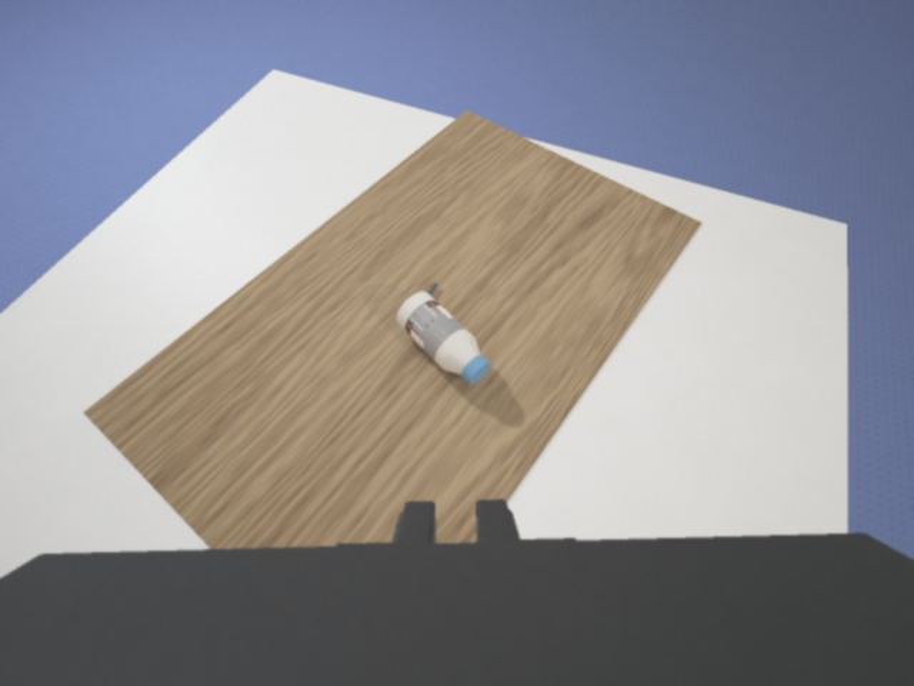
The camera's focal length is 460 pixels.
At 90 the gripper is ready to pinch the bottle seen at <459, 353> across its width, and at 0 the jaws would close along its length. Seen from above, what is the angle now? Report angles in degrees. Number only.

49

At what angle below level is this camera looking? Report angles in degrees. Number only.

60

